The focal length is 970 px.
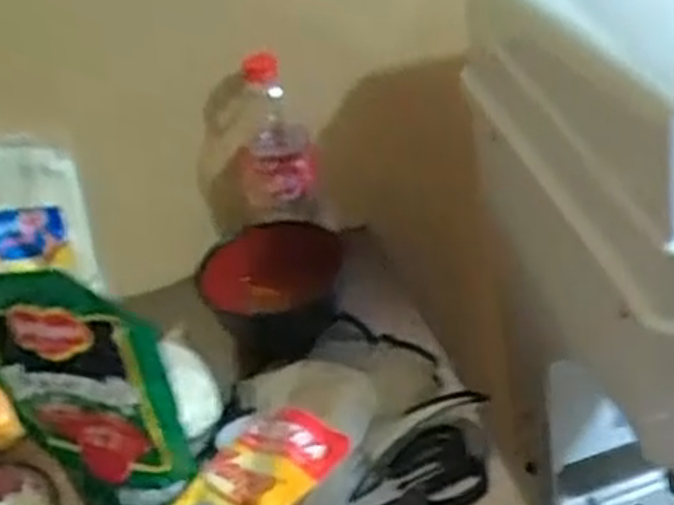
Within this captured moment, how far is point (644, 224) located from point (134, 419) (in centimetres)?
41.0

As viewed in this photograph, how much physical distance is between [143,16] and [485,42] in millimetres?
565

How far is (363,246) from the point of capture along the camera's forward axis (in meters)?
1.11

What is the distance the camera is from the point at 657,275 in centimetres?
59.4

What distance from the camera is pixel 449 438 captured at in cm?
81.7

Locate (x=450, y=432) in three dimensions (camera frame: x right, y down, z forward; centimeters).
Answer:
(9.8, 15.4, 82.2)

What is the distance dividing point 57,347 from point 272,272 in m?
0.30

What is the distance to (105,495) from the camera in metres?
0.83

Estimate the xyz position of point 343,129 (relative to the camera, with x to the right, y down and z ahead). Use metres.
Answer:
(0.010, -0.122, 1.014)

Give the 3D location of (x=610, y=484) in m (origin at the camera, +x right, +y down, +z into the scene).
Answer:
(0.327, 0.278, 1.114)

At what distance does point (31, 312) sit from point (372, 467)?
0.947 ft

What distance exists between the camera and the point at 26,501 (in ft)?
2.73

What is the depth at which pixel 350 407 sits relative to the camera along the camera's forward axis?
82.9 centimetres

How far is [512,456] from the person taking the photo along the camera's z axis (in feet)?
3.97

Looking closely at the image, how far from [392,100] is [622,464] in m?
0.50

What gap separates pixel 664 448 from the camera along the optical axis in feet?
2.67

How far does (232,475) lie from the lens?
80.2cm
